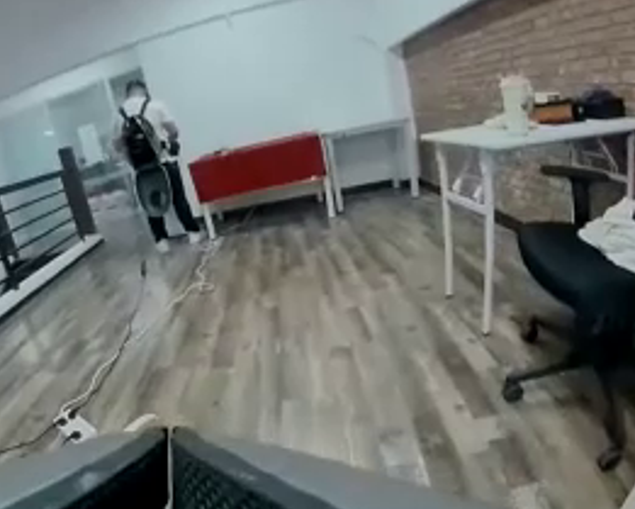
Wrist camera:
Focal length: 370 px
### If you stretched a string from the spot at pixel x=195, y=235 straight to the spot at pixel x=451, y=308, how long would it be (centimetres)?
233.6 cm

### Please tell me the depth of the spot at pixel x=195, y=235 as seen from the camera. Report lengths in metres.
3.297 m

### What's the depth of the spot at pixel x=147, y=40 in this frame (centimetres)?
317.2 cm

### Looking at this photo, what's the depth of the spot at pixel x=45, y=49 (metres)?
2.931 m

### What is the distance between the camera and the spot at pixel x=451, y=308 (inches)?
70.5 in

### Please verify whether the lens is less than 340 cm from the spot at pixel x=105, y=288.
yes

